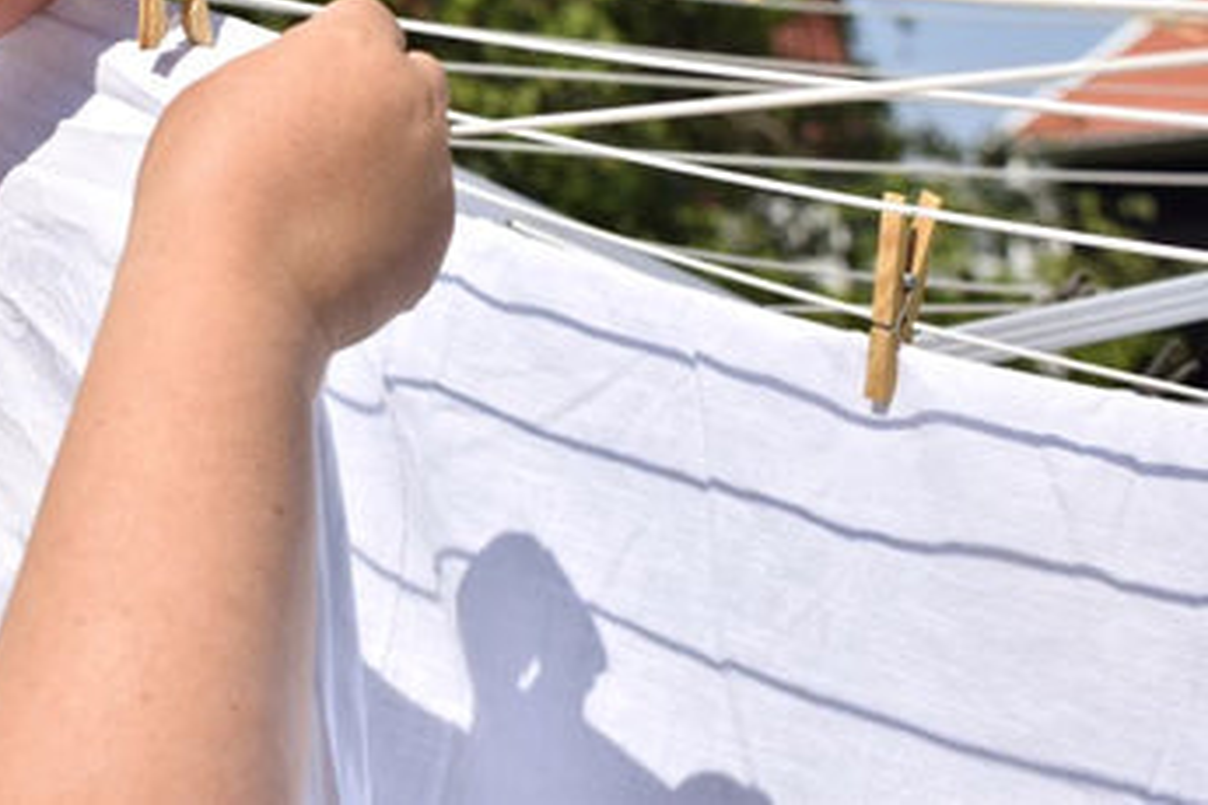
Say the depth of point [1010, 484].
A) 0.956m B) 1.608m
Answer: A
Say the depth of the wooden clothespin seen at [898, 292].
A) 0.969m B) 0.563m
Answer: A
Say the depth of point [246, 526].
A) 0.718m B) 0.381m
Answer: A
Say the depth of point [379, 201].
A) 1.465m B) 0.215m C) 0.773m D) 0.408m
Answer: C
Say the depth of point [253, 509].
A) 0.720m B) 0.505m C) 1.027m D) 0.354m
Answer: A
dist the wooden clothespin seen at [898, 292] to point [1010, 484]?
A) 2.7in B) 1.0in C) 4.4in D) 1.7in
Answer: A
